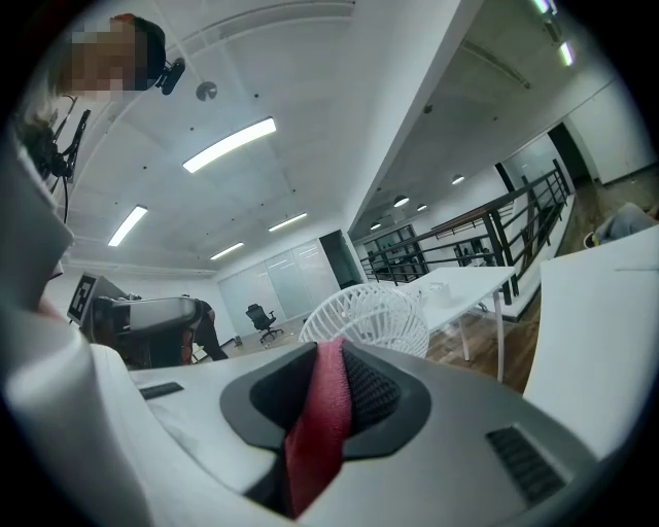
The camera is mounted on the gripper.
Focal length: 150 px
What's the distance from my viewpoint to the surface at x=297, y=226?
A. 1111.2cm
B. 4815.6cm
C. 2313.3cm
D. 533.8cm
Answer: D
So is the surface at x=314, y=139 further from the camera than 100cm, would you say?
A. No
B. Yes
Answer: B
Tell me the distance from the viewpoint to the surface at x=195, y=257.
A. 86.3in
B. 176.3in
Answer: B
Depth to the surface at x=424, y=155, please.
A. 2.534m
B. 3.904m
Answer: B
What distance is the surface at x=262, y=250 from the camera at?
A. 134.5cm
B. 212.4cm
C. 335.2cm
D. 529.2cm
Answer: D
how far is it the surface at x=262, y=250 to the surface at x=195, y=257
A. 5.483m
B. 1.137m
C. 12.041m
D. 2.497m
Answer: D
